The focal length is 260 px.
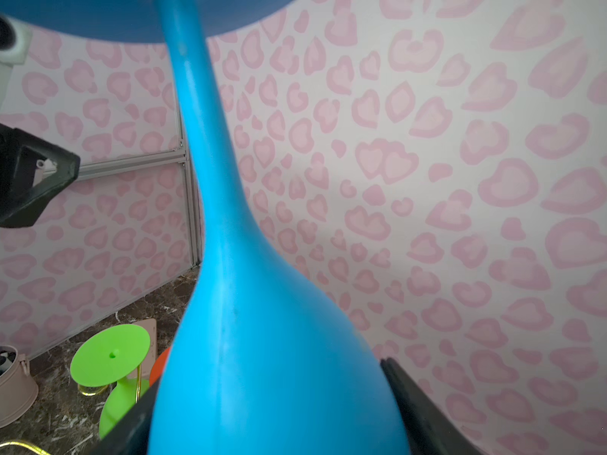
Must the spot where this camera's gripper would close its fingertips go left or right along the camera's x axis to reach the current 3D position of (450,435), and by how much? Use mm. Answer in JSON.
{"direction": "right", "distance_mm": 42}

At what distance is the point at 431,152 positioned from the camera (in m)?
0.47

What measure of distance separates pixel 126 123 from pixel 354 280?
2.311ft

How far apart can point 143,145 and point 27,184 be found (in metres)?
0.61

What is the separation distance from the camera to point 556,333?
45.6 centimetres

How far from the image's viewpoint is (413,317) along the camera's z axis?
0.58 meters

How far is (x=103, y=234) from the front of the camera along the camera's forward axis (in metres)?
0.68

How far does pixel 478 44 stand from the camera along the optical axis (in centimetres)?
40.0

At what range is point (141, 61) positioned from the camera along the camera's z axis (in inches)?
24.45

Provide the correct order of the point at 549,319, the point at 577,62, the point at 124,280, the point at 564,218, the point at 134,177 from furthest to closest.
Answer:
the point at 124,280, the point at 134,177, the point at 549,319, the point at 564,218, the point at 577,62

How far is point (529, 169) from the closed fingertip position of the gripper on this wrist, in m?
0.49

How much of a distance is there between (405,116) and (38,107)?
74.2cm

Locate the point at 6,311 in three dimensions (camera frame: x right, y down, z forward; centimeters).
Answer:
(-71.4, 18.8, 54.4)

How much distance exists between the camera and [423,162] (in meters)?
0.48

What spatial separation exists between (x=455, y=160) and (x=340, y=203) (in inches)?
8.91

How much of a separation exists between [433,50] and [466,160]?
173mm

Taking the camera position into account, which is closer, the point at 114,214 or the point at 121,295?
the point at 114,214

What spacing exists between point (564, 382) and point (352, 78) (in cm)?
61.9

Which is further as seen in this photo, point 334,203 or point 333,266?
point 333,266

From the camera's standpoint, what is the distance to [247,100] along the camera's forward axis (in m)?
0.64

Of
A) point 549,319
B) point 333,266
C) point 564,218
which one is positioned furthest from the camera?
point 333,266

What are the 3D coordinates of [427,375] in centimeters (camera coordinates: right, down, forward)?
(27.8, 31.7, 60.8)

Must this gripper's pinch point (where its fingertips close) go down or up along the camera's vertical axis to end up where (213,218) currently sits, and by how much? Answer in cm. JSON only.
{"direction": "up", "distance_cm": 5.3}

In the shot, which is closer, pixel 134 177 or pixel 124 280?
pixel 134 177

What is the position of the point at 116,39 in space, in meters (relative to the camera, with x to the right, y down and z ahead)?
(-0.054, -0.050, 0.068)

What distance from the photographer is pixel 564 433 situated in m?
0.49

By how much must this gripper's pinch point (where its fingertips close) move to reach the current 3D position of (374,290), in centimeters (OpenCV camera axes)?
(17.3, 8.8, 52.1)
